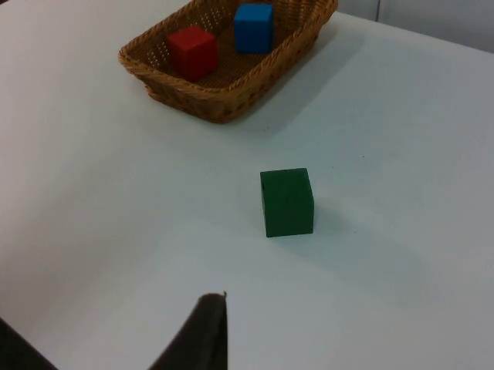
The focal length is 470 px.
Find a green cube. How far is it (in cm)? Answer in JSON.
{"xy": [287, 192], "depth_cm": 46.3}
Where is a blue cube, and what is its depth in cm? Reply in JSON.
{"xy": [255, 23], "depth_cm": 66.5}
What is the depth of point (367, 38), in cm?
72.7
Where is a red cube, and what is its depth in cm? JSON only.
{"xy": [193, 46], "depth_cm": 62.9}
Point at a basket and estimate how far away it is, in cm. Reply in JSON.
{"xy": [218, 98], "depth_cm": 54.9}
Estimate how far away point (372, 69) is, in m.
0.673
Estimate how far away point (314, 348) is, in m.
0.407
